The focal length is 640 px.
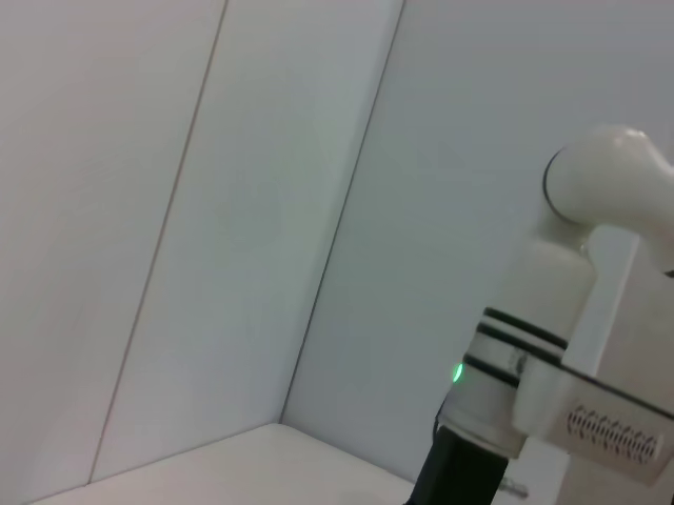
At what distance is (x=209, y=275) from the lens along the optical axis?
2.213 feet

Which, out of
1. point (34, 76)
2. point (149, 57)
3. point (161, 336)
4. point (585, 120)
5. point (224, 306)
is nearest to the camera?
point (34, 76)

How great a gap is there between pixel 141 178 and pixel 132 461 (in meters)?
0.30

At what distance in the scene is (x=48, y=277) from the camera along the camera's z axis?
19.00 inches

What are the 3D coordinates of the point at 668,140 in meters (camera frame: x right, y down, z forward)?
(0.411, -0.140, 0.788)

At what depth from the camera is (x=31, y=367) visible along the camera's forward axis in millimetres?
495

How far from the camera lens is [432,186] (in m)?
0.89

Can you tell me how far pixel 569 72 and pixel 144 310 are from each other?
60.6 cm

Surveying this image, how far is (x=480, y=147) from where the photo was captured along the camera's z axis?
0.87 meters

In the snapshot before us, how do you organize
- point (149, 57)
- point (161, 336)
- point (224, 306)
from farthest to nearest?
1. point (224, 306)
2. point (161, 336)
3. point (149, 57)

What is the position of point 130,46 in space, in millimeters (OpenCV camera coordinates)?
(-150, -157, 487)

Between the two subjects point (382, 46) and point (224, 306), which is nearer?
point (224, 306)

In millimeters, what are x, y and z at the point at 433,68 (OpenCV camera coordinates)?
(144, -260, 898)

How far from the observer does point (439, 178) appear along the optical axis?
884 mm

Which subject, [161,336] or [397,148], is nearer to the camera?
[161,336]

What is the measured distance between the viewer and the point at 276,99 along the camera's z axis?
0.69 meters

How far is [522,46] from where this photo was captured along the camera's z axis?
0.85 m

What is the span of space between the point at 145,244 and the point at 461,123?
0.49m

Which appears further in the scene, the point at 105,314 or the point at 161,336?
the point at 161,336

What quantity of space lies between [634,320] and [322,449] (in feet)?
3.50

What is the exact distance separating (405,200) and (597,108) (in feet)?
0.88

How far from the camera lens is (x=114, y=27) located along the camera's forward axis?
18.45 inches

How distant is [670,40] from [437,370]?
0.51 m
